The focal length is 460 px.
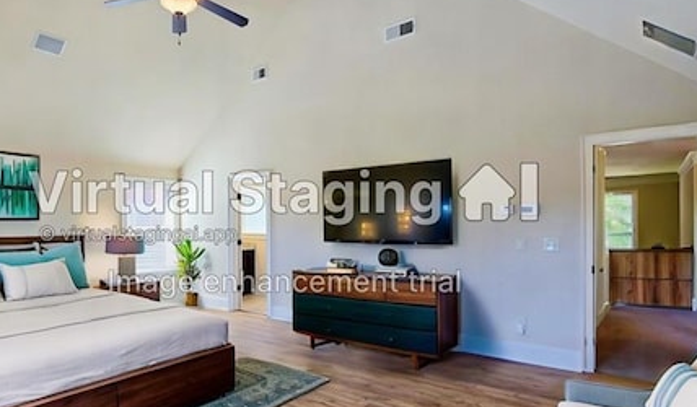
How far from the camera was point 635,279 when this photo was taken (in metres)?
8.68

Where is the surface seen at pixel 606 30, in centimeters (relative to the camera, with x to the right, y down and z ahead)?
(199, -135, 404)

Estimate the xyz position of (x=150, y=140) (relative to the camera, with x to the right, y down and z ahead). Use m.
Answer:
(-2.86, -0.90, 6.35)

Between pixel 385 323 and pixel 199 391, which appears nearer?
pixel 199 391

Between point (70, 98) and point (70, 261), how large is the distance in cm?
189

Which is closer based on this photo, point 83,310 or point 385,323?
point 83,310

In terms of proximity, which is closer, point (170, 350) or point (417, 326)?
point (170, 350)

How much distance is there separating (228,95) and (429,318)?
4166 millimetres

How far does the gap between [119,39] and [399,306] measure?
4049 millimetres

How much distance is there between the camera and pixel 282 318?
6368 millimetres

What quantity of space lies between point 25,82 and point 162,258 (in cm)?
337

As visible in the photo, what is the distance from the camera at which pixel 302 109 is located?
610cm

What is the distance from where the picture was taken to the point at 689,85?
4147mm

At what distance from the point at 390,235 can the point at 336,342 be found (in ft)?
4.40

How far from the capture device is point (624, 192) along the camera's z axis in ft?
33.8

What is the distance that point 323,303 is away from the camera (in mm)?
4999

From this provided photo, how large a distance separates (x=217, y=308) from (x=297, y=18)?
174 inches

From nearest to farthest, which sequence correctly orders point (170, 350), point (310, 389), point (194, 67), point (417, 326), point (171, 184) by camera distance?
point (170, 350), point (310, 389), point (417, 326), point (194, 67), point (171, 184)

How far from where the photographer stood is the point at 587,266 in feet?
14.6

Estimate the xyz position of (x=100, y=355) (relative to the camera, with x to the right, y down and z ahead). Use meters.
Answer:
(-1.58, 0.96, 2.69)

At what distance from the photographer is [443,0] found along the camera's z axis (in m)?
4.92

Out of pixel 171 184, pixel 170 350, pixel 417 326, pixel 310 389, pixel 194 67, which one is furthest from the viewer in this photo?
pixel 171 184

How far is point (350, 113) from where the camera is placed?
5725mm
